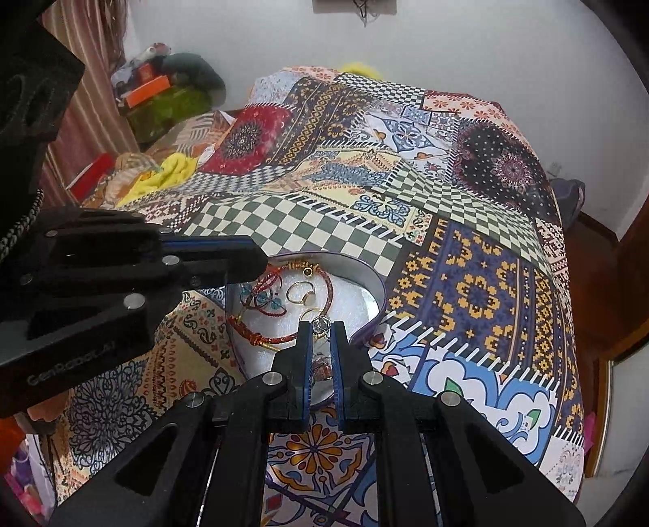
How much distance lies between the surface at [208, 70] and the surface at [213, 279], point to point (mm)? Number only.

1710

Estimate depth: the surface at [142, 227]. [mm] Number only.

98

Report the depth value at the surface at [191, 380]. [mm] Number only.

139

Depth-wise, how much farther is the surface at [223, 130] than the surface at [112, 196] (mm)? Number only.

202

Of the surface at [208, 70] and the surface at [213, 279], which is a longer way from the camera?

surface at [208, 70]

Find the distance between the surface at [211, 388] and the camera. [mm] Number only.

138

